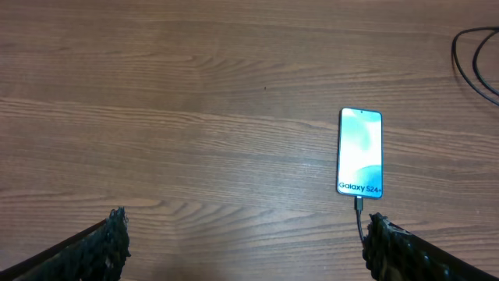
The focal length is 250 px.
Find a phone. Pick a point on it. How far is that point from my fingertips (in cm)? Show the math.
Where the fingertips would meet: pixel (247, 230), depth ≈ 9.5 cm
Phone: pixel (359, 183), depth ≈ 42.5 cm
Forward = object depth − fingertip depth = 42.5 − 9.5 = 33.0 cm
Right of the fingertips ≈ 18.6 cm
Down from the fingertips ≈ 3.7 cm
Distance = √(forward² + right² + down²) = √(33.0² + 18.6² + 3.7²) = 38.1 cm
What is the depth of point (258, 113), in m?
0.469
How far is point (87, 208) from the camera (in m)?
0.414
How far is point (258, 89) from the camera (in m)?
0.484
